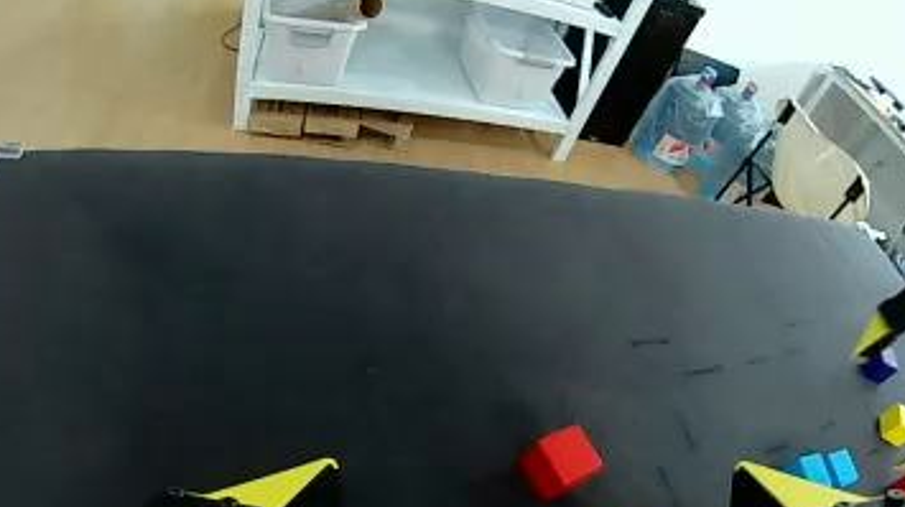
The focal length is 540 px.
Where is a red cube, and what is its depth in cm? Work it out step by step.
Pixel: (564, 459)
Opposite edges: (530, 481), (590, 441)
Size in the image = sqrt((590 - 530)^2 + (481 - 441)^2) = 72 px
Physical size: about 4.0 cm
Distance from the camera = focal length * physical size / size in the image = 540 * 4.0 / 72 = 30.0 cm
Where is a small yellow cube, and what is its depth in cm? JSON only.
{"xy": [898, 426], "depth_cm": 44.2}
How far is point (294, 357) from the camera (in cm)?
28.4
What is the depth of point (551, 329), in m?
0.382
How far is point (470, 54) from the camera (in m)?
1.664
